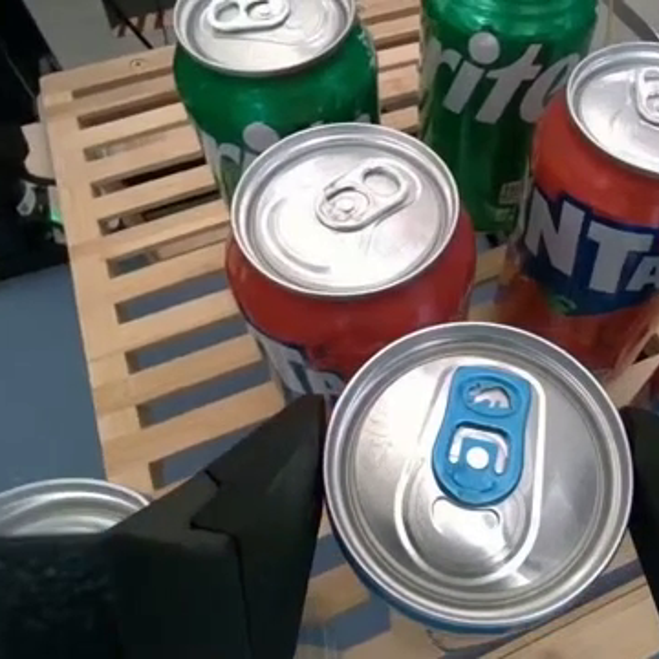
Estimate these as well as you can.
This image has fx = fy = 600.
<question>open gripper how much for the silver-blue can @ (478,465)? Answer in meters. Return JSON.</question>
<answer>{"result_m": 0.048}</answer>
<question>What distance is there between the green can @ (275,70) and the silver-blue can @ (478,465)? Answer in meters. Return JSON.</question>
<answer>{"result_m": 0.128}</answer>
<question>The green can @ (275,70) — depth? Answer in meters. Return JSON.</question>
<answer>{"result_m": 0.165}</answer>
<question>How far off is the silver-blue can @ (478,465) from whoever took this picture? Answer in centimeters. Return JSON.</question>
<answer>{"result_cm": 9.3}</answer>
